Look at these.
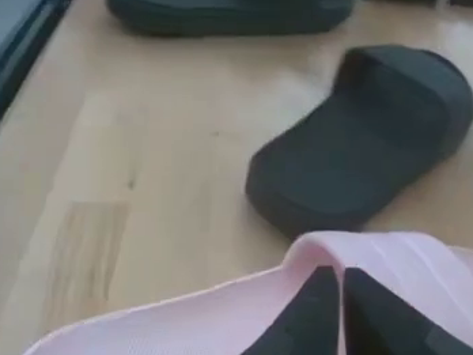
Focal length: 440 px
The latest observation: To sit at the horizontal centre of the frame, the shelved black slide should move left.
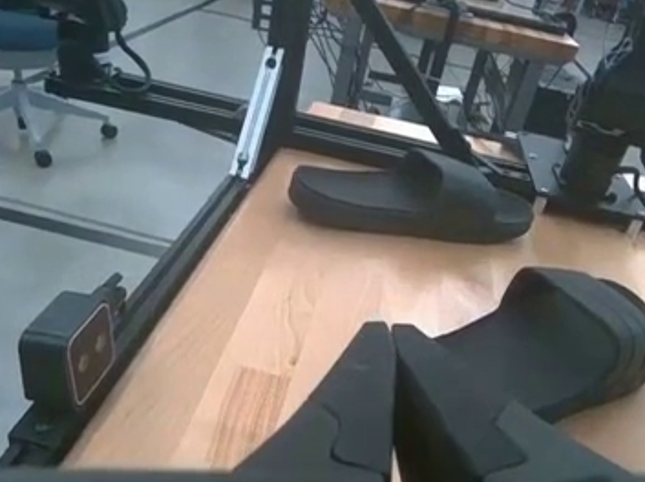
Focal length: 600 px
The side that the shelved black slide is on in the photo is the right.
